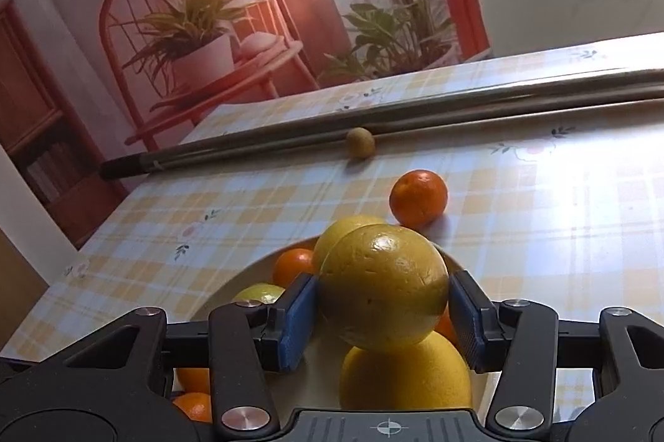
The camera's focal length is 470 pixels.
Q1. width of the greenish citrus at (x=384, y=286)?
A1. 39 mm.

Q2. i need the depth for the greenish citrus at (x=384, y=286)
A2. 130 mm.

